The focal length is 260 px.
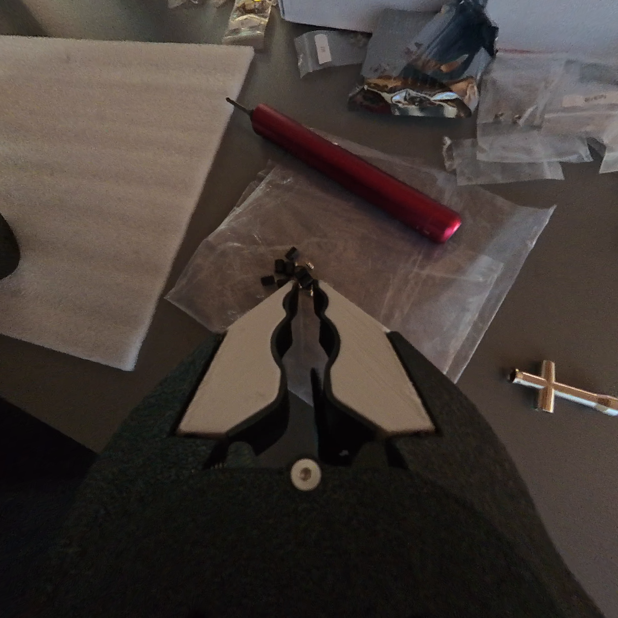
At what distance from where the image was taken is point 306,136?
177 millimetres

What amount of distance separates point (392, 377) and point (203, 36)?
34.0 cm

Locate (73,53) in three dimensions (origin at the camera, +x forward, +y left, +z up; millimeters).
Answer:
(254, 230, 250)

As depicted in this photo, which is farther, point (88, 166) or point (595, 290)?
point (88, 166)

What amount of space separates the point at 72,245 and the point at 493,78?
326mm

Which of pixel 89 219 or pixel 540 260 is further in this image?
pixel 89 219

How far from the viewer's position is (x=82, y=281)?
189 mm

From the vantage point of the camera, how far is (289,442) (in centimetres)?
14.8

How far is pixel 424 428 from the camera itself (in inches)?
2.51

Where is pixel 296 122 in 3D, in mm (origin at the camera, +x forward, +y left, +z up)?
(183, 9, 132)

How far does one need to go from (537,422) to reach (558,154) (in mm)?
160

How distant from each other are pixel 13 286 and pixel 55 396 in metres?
0.095

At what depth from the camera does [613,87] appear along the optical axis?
0.162 metres

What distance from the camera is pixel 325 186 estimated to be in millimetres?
185

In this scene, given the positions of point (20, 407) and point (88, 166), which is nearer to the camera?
point (20, 407)

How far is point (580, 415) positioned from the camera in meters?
0.134

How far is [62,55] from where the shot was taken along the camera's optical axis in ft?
0.837
